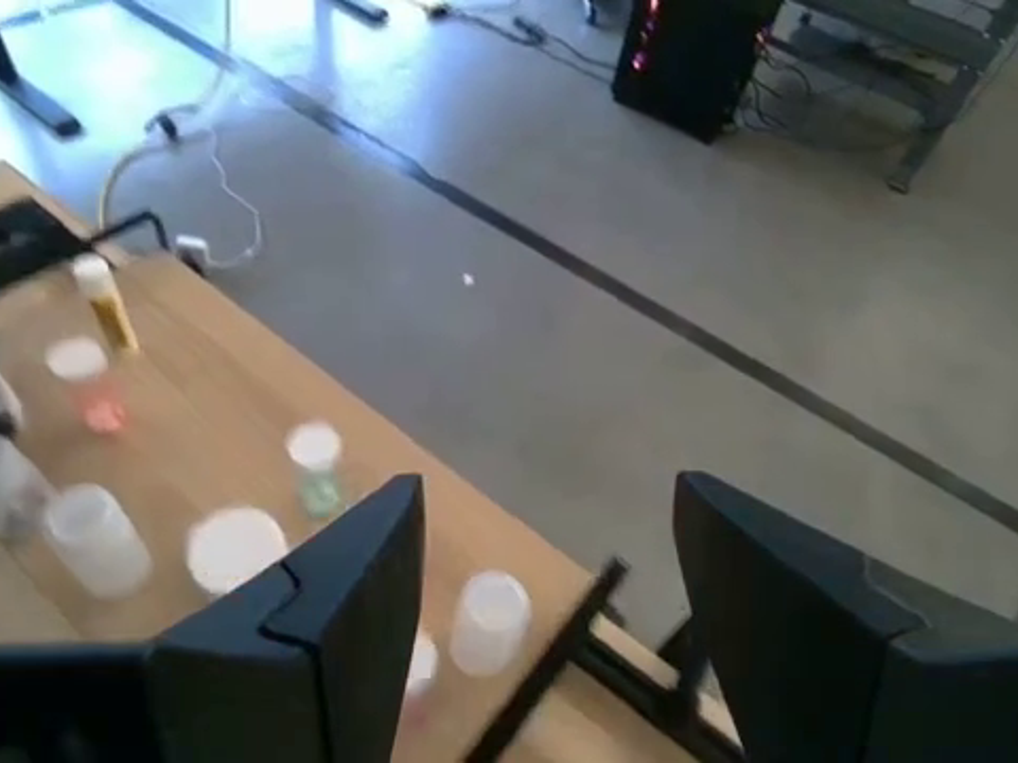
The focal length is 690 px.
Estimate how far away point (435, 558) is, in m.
0.384
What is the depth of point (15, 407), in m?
0.392
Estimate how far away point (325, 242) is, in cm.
195.9
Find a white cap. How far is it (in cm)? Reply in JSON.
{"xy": [314, 441], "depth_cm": 34.9}
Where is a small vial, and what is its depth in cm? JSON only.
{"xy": [79, 361], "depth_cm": 36.4}
